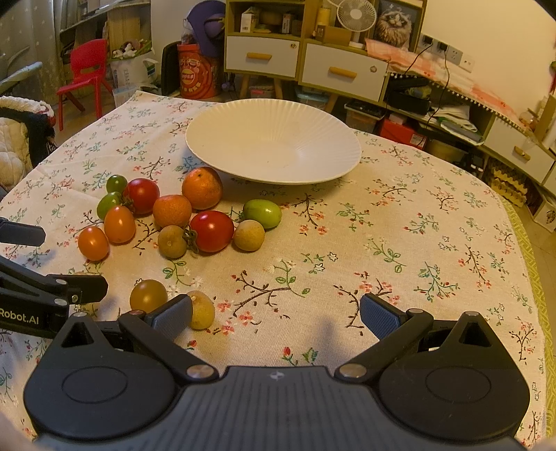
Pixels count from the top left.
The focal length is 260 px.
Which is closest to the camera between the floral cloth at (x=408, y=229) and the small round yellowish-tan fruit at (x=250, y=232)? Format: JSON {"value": "small round yellowish-tan fruit"}
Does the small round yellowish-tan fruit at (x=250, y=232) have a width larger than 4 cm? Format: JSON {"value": false}
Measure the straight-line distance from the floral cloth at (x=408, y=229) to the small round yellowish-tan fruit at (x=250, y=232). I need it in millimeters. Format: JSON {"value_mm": 169}
